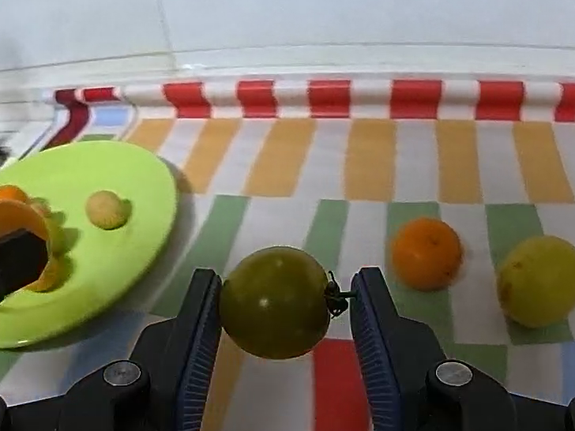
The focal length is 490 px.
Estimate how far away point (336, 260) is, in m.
0.30
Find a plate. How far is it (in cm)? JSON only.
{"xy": [137, 193], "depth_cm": 35.9}
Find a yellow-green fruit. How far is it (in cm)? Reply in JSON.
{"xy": [540, 279], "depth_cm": 21.2}
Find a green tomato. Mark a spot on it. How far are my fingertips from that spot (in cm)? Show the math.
Where the fingertips would meet: at (289, 284), depth ≈ 12.9 cm
Green tomato: at (276, 301), depth ≈ 10.6 cm
Forward = object depth - fingertip depth = 10.6 - 12.9 = -2.3 cm
Right of the fingertips ≈ -0.3 cm
Down from the fingertips ≈ -0.3 cm
Straight-line distance = √(forward² + right² + down²) = √((-2.3)² + (-0.3)² + (-0.3)²) = 2.3 cm
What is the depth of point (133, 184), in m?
0.37
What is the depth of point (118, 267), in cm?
29.5
